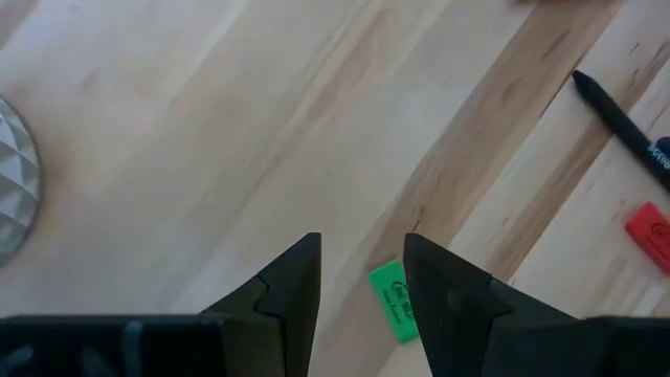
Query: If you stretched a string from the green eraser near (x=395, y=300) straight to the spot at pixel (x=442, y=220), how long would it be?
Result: 5.4 cm.
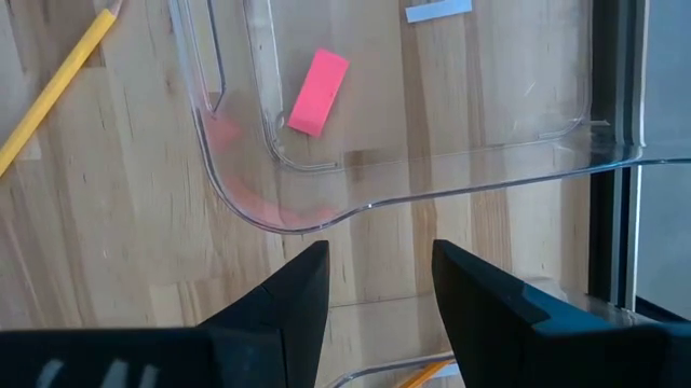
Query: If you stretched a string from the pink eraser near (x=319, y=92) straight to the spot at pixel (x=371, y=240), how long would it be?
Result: 10.7 cm.
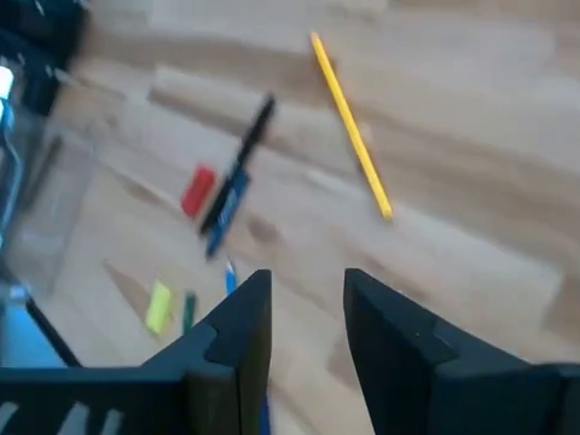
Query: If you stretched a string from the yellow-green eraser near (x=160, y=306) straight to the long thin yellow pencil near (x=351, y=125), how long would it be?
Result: 25.6 cm.
